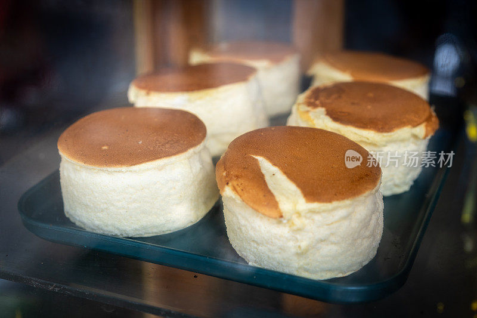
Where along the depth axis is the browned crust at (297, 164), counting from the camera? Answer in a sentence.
The depth of the browned crust at (297, 164) is 19 inches.

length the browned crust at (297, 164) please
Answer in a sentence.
End to end, the browned crust at (297, 164) spans about 5 inches.

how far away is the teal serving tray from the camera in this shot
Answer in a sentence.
Measured from the camera, the teal serving tray is 20 inches away.

